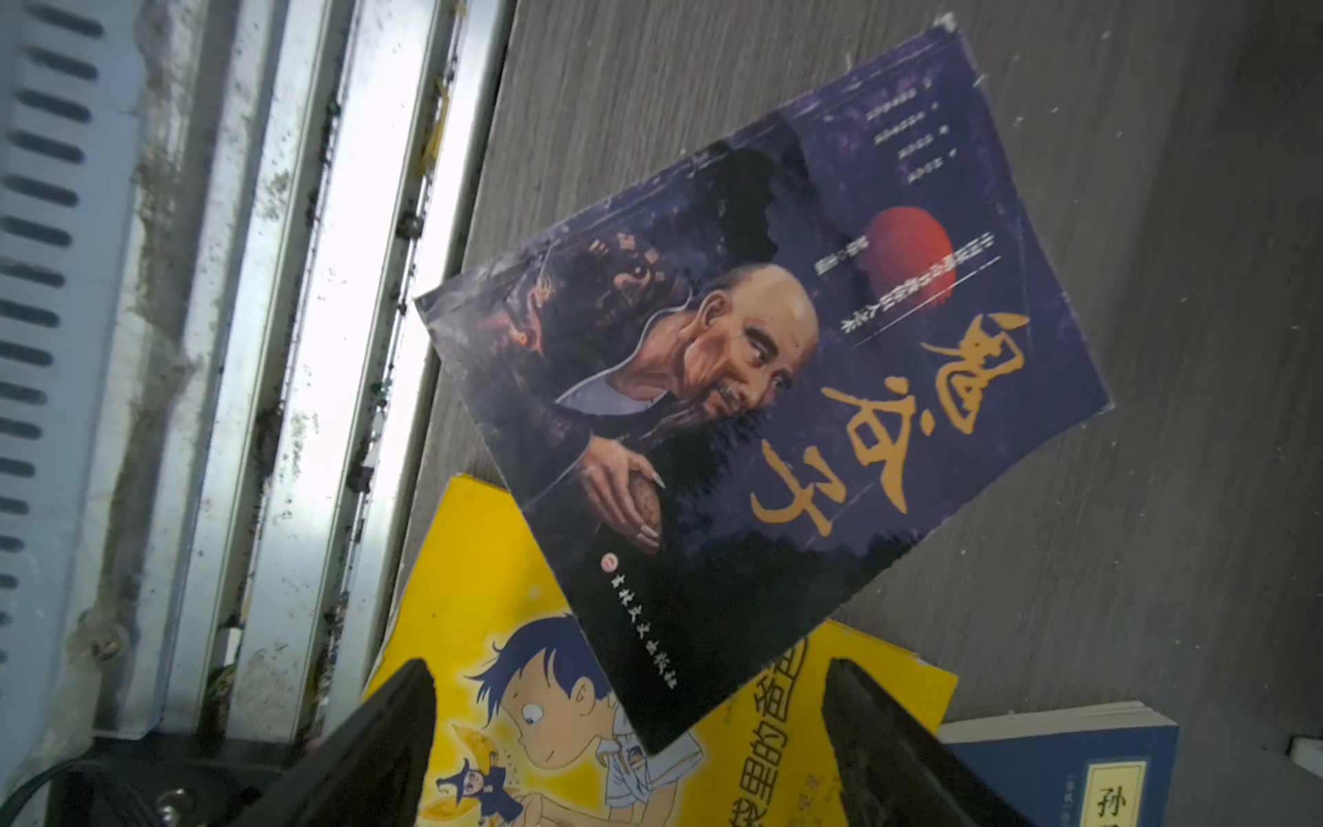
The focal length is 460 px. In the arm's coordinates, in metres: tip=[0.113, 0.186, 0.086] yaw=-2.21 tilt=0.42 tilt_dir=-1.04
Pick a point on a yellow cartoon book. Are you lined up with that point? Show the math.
Yellow cartoon book: pixel (501, 608)
Where the gripper would land: (601, 585)
Gap right in the image ≈ -0.030 m
Gap up in the image ≈ -0.011 m
Image right, in the arm's axes = (cos(yaw), sin(yaw)) = (cos(-2.21), sin(-2.21)) = (-0.597, -0.803)
Image up, in the arm's axes = (-sin(yaw), cos(yaw)) = (0.803, -0.597)
Move = gap right × image right + gap up × image up = -0.030 × (-0.597, -0.803) + (-0.011) × (0.803, -0.597) = (0.009, 0.031) m
Goal = tip + move = (0.113, 0.186) + (0.009, 0.031) = (0.122, 0.217) m
Distance to move = √(0.009² + 0.031²) = 0.032 m
Lined up (within 0.02 m)? 0.032 ≥ 0.02, so no
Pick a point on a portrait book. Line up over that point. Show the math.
Portrait book: pixel (752, 359)
Where the gripper would land: (601, 585)
Gap right in the image ≈ 0.053 m
Gap up in the image ≈ 0.064 m
Image right, in the arm's axes = (cos(yaw), sin(yaw)) = (cos(-2.21), sin(-2.21)) = (-0.597, -0.803)
Image up, in the arm's axes = (-sin(yaw), cos(yaw)) = (0.803, -0.597)
Move = gap right × image right + gap up × image up = 0.053 × (-0.597, -0.803) + 0.064 × (0.803, -0.597) = (0.020, -0.081) m
Goal = tip + move = (0.113, 0.186) + (0.020, -0.081) = (0.133, 0.105) m
Distance to move = √(0.020² + (-0.081)²) = 0.083 m
Already lined up (within 0.02 m)? 0.083 ≥ 0.02, so no
